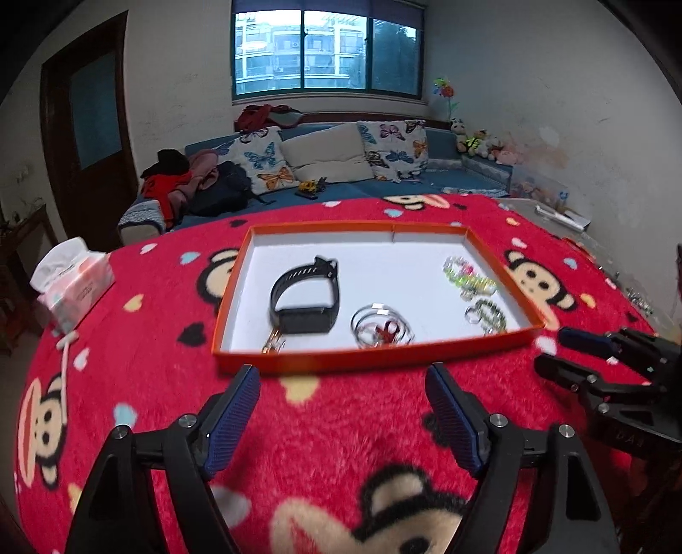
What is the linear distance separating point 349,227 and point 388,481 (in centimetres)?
28.3

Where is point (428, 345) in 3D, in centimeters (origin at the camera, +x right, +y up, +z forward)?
(6.5, -3.7, 18.7)

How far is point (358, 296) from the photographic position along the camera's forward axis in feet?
0.872

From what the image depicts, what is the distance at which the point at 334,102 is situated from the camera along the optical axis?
6.626 feet

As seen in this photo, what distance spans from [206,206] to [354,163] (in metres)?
1.029

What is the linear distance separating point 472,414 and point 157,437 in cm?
11.0

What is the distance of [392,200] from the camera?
471 millimetres

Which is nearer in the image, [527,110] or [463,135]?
[527,110]

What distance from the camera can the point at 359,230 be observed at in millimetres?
330

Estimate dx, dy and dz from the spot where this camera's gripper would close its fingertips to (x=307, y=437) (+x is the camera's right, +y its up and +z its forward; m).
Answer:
(-0.023, -0.062, 0.030)

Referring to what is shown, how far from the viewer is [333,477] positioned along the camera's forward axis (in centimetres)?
13.9

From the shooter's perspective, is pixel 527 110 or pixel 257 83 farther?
pixel 257 83

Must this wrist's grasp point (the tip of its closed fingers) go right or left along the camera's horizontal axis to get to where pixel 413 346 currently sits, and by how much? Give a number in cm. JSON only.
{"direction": "right", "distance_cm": 5.2}

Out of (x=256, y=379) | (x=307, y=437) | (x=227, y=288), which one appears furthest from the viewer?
(x=227, y=288)

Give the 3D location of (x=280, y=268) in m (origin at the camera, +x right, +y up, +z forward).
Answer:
(-0.071, 0.032, 0.294)

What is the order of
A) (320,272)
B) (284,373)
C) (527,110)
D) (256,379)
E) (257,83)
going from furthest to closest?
(257,83), (527,110), (320,272), (284,373), (256,379)

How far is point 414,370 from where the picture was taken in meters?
0.205

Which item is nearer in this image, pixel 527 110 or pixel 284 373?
pixel 284 373

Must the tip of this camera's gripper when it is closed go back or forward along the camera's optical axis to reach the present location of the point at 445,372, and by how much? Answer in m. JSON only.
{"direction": "back", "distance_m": 0.027}

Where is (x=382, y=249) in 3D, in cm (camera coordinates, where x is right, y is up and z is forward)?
(5.3, 6.1, 33.3)

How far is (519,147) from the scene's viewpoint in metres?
1.523

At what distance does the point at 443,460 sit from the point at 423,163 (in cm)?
216.1

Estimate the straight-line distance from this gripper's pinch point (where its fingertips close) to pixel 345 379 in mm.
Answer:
73

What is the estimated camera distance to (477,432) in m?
0.067

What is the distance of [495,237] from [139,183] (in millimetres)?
2131

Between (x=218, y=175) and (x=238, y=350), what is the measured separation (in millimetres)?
1402

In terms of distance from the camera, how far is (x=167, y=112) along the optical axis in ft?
3.836
